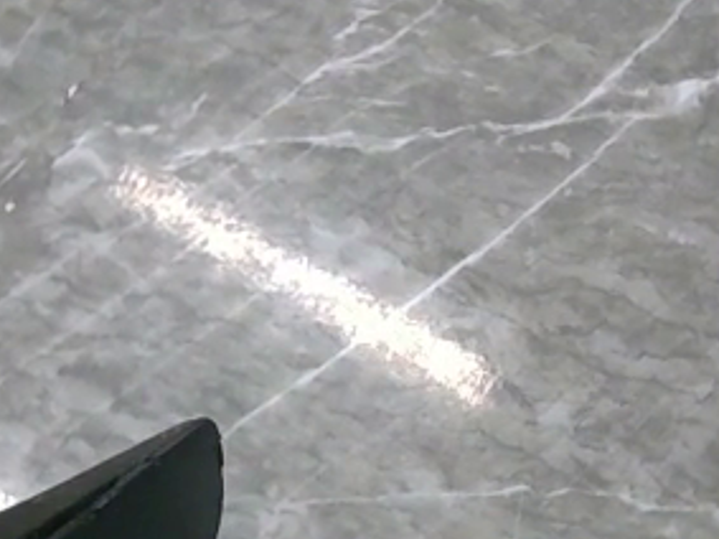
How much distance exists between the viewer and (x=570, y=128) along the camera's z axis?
15.63 inches

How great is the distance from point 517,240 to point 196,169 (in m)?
0.137

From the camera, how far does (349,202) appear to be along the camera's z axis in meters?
0.410

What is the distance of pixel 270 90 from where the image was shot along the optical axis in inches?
17.11

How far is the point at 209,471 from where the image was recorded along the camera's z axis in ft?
0.494

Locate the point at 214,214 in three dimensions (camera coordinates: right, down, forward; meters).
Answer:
(-0.057, -0.022, 0.422)

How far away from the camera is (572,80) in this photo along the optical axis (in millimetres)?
403

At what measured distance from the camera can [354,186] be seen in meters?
0.411

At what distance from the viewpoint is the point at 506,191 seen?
395mm

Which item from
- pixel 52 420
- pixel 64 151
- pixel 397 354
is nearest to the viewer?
pixel 397 354

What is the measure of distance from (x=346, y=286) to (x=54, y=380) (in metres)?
0.122

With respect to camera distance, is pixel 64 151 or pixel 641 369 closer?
pixel 641 369

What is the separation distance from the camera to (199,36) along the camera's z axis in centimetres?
45.1

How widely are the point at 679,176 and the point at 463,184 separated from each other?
0.280 ft

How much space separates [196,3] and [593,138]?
18.4 centimetres

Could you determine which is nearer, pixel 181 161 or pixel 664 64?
pixel 664 64

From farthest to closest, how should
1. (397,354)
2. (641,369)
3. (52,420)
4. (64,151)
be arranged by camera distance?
(64,151), (52,420), (397,354), (641,369)

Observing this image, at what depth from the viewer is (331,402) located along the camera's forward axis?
38.6 centimetres

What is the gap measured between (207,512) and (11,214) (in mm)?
325

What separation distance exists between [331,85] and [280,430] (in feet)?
0.475

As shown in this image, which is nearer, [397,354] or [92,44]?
[397,354]

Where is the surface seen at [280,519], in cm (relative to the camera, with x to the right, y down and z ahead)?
(-2.9, 9.3, 37.7)

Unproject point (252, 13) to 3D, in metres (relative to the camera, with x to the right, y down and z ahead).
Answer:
(-0.044, -0.109, 0.448)
